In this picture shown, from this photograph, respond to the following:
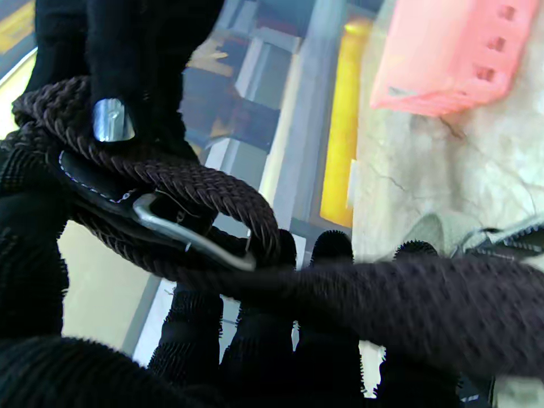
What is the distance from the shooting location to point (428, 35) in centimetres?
36.5

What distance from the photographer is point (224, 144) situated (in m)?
0.555

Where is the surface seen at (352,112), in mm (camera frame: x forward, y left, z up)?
(710, -178, 203)

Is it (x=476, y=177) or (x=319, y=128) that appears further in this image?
(x=319, y=128)

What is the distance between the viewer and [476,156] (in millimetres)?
292

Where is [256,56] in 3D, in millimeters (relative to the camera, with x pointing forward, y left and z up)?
(699, 35, 326)

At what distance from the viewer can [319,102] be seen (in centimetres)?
68.8

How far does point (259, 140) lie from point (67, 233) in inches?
13.77

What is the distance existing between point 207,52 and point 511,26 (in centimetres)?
54.5

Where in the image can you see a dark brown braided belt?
(181, 175)

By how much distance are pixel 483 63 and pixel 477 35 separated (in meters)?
0.023

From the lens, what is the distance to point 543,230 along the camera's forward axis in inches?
7.23

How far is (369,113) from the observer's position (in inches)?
24.86

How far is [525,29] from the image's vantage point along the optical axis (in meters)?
0.267

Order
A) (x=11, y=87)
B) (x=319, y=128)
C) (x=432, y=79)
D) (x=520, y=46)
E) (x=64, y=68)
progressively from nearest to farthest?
(x=64, y=68), (x=520, y=46), (x=432, y=79), (x=11, y=87), (x=319, y=128)

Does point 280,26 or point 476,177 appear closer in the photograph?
point 476,177

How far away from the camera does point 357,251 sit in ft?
1.698

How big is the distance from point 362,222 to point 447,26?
28.2cm
